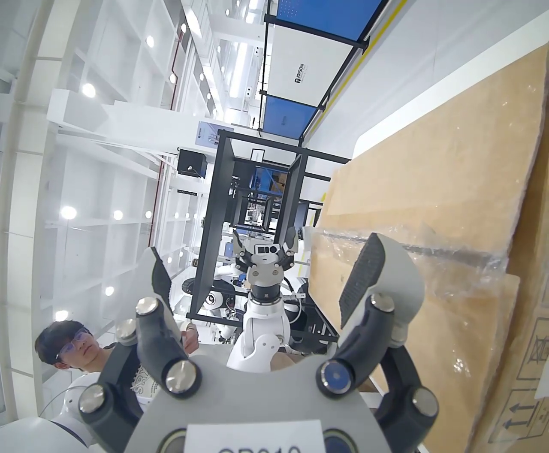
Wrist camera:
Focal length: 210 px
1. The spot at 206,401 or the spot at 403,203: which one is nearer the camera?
the spot at 206,401
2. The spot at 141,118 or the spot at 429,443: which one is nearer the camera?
the spot at 429,443
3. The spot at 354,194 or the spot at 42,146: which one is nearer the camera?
the spot at 354,194
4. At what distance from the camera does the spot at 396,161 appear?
217 mm
